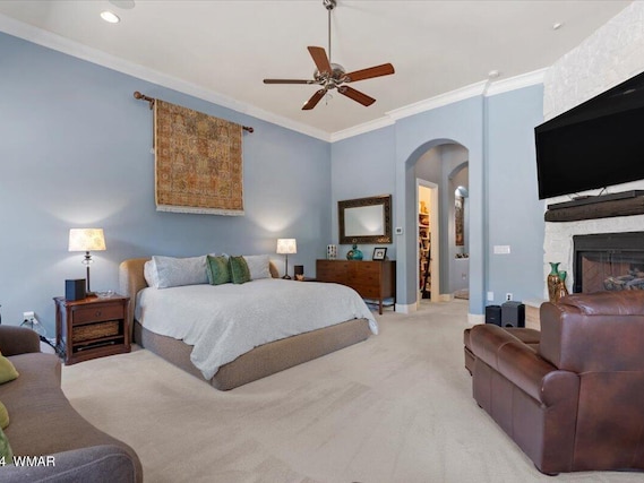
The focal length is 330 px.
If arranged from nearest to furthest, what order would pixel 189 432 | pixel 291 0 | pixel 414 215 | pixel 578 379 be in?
pixel 578 379, pixel 189 432, pixel 291 0, pixel 414 215

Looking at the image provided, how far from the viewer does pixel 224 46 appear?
11.9ft

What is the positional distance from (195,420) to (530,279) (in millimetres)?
4166

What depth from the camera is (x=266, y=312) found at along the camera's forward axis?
9.46ft

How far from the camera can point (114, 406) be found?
233 centimetres

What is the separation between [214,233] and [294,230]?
5.06 feet

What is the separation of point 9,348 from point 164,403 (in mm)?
977

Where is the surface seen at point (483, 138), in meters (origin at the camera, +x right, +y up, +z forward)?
(2.27, 1.44, 4.63)

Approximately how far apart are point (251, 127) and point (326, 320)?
3.44m

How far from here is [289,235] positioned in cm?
585

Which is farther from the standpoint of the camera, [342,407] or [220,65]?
[220,65]

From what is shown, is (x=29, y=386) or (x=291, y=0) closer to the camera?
(x=29, y=386)

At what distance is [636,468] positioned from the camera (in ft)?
5.07

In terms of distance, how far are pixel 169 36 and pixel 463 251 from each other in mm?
7479

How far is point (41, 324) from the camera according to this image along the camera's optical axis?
134 inches

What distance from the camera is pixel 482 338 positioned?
2.06 m

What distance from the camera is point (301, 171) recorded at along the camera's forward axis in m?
6.07

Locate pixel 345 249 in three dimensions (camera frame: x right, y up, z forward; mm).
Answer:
(459, -153, 6429)

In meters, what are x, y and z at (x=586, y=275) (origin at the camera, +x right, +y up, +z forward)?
(2.87, -0.37, 3.57)

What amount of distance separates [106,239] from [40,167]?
0.94m

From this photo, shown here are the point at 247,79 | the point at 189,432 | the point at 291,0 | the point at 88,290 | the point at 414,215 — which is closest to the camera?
the point at 189,432

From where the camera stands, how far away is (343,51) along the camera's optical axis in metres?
3.72

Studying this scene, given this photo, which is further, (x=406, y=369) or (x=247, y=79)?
(x=247, y=79)
